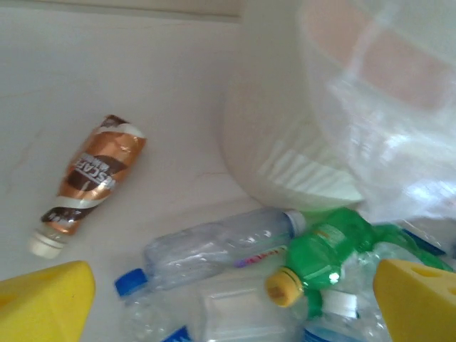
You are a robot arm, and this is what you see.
the green bottle at x=320, y=260 offset from the fingertips along pointing direction ... 14 cm
finger-to-copper bottle at x=92, y=178 gap ... 24 cm
the green bottle at x=320, y=260 side-to-side offset relative to the gripper ... right by 9 cm
